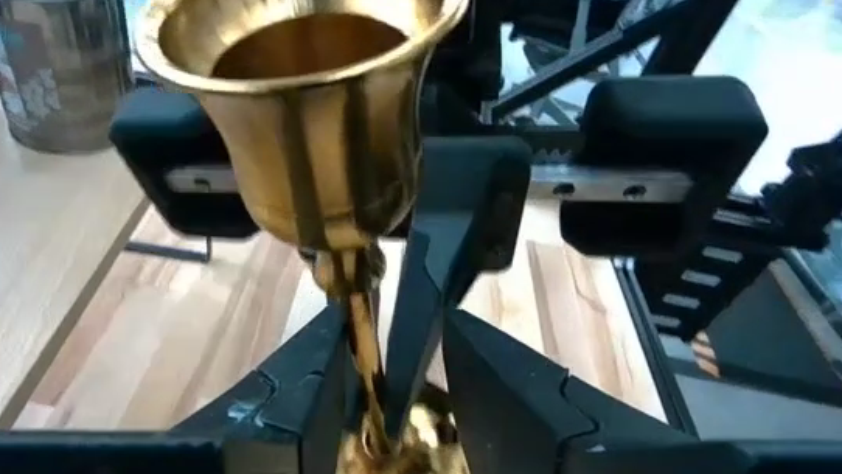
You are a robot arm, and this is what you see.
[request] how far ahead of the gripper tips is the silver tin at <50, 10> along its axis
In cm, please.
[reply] Roughly 17.9 cm ahead of the tips.
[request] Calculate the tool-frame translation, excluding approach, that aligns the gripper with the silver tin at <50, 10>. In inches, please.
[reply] The gripper should go 6.4 in left and 3.4 in up.
